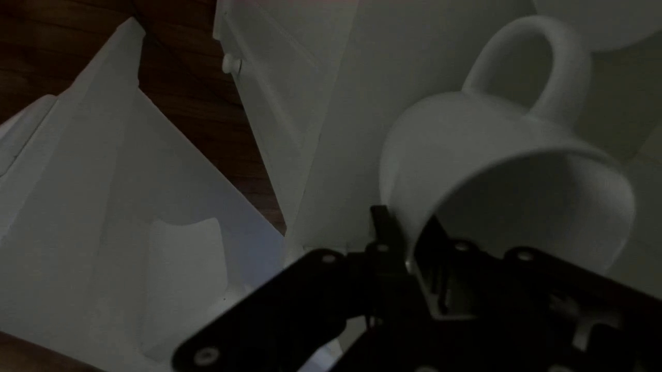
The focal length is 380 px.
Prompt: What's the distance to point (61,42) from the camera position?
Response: 0.859 metres

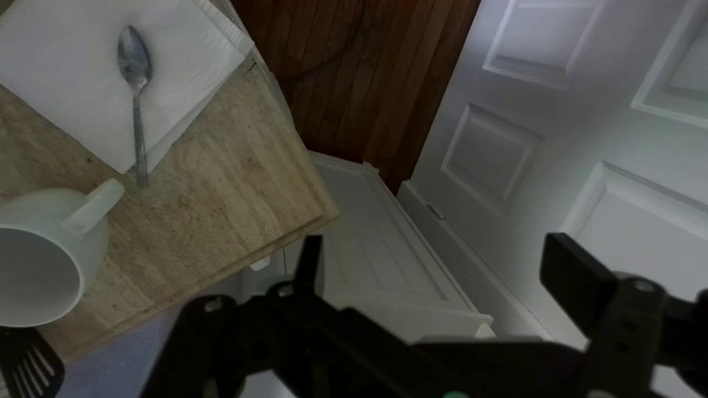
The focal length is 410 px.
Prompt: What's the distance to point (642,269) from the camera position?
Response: 0.682 metres

